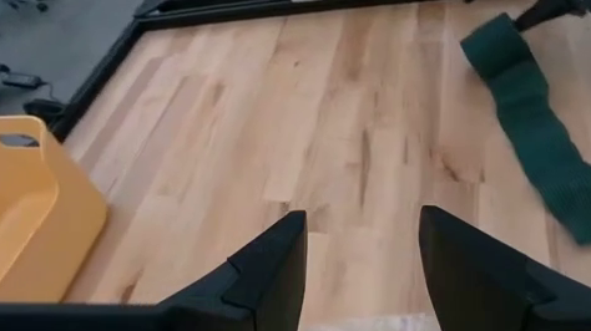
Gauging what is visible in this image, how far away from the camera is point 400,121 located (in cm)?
41.4

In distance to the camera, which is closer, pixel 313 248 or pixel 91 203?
pixel 313 248

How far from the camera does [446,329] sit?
3.44 inches

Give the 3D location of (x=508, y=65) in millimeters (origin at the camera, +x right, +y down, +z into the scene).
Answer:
(213, -100, 385)

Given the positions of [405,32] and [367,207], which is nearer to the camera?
[367,207]

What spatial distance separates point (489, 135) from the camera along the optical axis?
1.214ft

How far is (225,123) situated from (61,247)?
0.21m

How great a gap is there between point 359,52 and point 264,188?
0.711 ft

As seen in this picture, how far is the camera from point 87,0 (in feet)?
9.85

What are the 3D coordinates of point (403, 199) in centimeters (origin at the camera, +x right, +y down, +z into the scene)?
(9.7, 3.1, 35.7)

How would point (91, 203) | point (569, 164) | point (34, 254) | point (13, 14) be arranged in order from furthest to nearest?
1. point (13, 14)
2. point (91, 203)
3. point (34, 254)
4. point (569, 164)

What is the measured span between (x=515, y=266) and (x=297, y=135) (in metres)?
0.38

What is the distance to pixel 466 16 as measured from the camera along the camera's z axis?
1.580ft

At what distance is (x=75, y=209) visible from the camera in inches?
15.85

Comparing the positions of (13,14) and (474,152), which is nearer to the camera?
(474,152)

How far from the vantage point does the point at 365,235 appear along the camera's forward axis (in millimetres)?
349

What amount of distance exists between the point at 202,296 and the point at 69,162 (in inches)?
15.66

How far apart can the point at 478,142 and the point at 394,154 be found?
79 mm

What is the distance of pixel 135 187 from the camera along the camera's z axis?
47.3 centimetres

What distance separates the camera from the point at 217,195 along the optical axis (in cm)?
42.8

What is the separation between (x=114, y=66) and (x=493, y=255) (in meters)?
0.68

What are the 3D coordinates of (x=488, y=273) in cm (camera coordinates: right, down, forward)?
(3.4, 1.9, 6.8)

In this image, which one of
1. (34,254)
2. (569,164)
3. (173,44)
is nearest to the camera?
(569,164)
